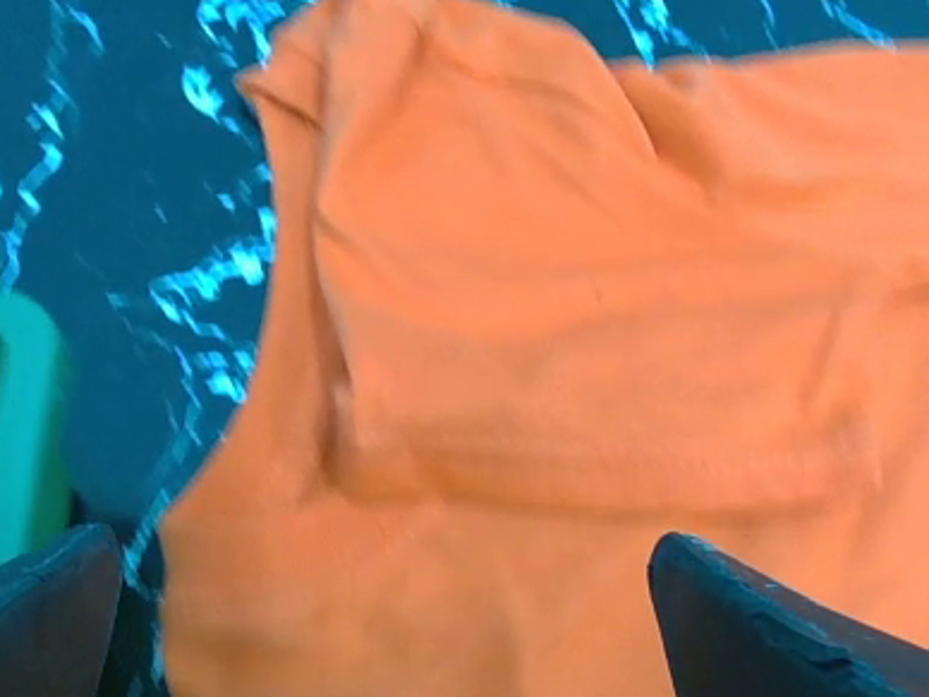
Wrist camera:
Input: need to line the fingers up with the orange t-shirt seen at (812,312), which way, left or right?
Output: right
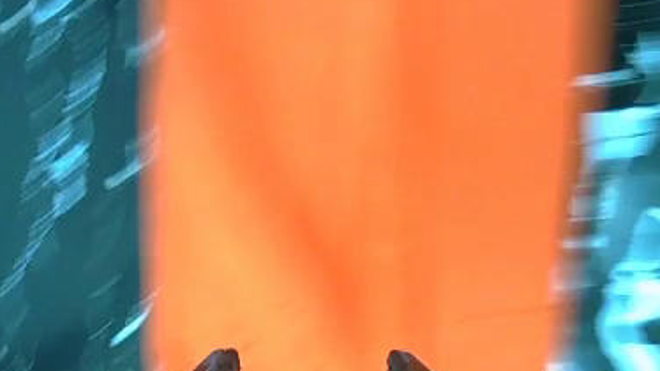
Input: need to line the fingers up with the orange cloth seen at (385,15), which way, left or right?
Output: right
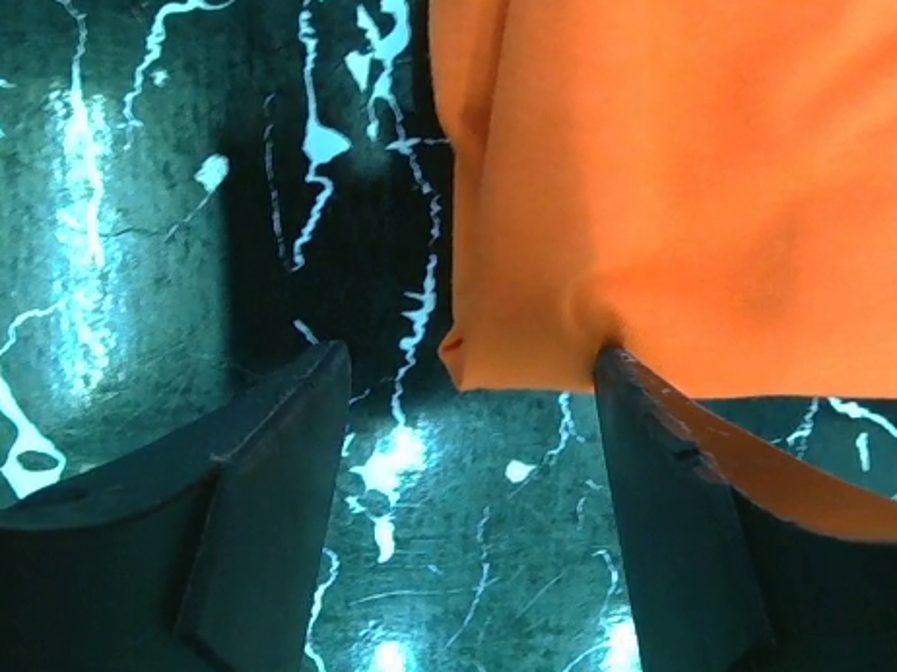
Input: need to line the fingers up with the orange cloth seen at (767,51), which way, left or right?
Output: right
